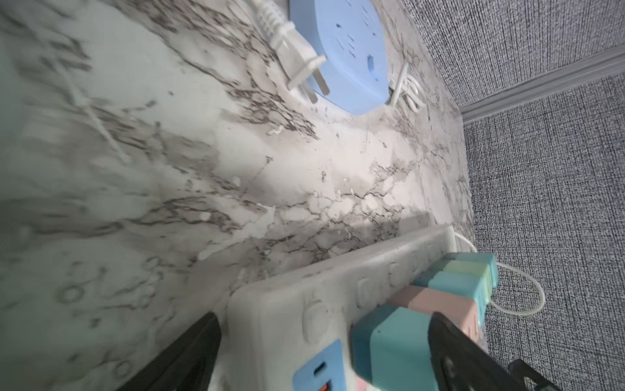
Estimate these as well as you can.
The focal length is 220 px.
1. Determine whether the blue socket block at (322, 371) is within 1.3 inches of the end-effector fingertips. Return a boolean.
true
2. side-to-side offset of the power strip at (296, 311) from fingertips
left: 0.4 inches
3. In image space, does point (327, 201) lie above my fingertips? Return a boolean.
true
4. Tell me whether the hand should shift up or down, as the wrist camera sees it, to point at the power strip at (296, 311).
up
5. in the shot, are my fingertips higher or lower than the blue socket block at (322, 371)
higher
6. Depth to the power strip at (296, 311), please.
3.4 inches
